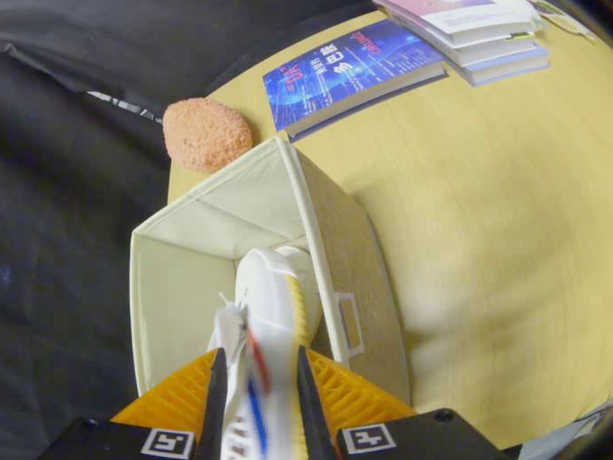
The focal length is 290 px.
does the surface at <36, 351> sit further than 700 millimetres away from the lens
no
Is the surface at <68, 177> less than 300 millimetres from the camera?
no
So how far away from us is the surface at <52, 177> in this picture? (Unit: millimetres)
418 millimetres
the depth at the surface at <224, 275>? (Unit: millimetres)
347 millimetres
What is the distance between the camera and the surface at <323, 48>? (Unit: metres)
0.399 metres
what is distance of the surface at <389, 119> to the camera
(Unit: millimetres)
346 millimetres
